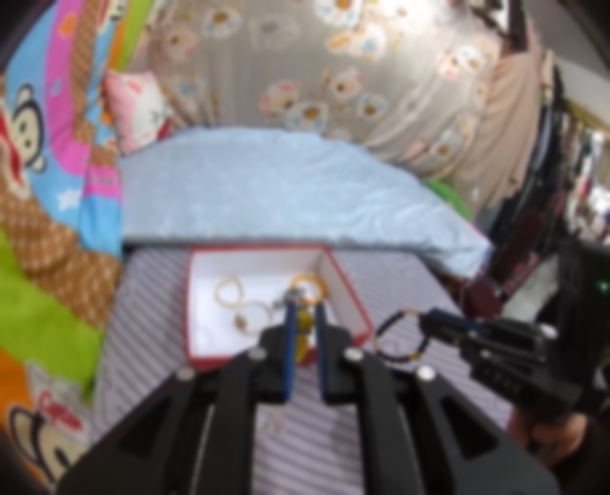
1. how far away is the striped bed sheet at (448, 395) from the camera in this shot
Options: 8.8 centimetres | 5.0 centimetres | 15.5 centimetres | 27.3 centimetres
5.0 centimetres
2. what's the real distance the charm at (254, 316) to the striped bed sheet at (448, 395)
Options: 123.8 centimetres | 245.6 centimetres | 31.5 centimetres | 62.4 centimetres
31.5 centimetres
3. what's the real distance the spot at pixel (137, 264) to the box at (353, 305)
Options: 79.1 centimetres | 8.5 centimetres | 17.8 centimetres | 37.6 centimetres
37.6 centimetres
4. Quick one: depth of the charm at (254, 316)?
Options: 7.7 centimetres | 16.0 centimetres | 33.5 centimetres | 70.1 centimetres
33.5 centimetres
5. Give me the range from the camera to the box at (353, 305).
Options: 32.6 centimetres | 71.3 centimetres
32.6 centimetres
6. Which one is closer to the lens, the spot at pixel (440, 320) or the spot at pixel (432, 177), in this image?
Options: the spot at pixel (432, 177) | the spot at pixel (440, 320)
the spot at pixel (440, 320)
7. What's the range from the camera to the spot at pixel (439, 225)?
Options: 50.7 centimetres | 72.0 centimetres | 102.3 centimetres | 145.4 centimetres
72.0 centimetres
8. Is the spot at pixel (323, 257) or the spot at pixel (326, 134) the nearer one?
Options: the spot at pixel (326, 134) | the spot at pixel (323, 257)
the spot at pixel (323, 257)
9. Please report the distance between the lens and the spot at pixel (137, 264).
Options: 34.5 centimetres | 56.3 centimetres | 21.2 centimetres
34.5 centimetres
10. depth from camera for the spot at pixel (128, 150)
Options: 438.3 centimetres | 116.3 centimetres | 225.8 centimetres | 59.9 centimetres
59.9 centimetres
